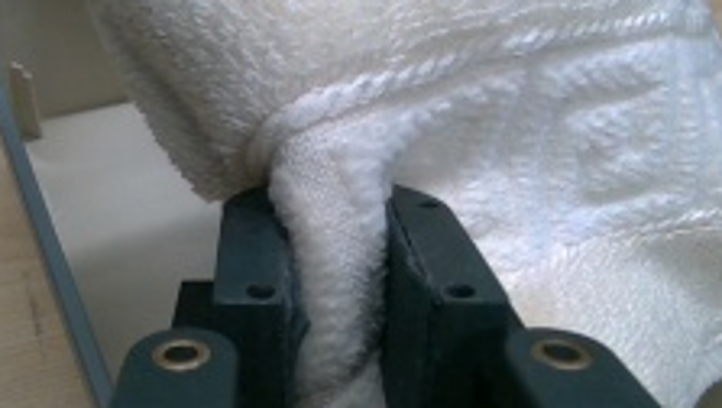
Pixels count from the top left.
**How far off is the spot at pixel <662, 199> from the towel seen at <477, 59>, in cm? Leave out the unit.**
5.1

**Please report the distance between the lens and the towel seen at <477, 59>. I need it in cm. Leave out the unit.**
11.4

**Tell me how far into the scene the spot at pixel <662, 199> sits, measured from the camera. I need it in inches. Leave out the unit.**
5.5

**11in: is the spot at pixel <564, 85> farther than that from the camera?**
No

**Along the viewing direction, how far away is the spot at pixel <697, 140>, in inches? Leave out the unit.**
5.6

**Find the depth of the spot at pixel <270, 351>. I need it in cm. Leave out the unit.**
7.7

